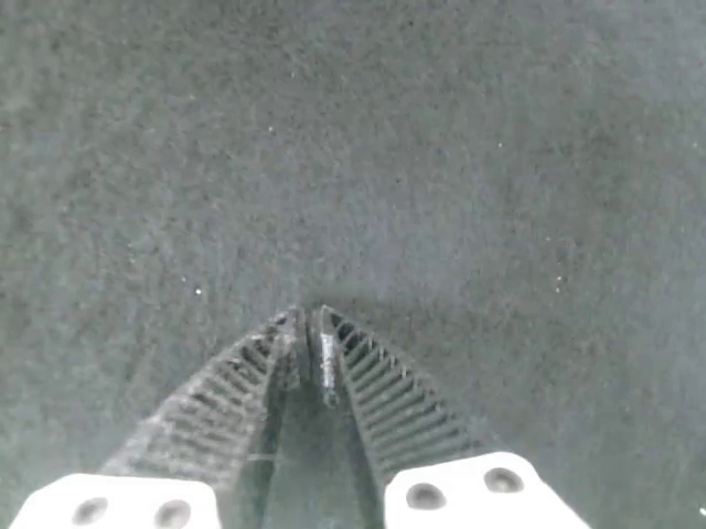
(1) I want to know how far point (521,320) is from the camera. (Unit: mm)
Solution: 137 mm
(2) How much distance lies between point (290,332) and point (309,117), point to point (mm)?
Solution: 56 mm
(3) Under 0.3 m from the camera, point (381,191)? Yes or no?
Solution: Yes
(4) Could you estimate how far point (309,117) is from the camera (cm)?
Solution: 12.9 cm
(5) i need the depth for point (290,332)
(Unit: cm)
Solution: 11.4 cm
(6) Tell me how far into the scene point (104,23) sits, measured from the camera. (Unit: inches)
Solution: 4.8 in
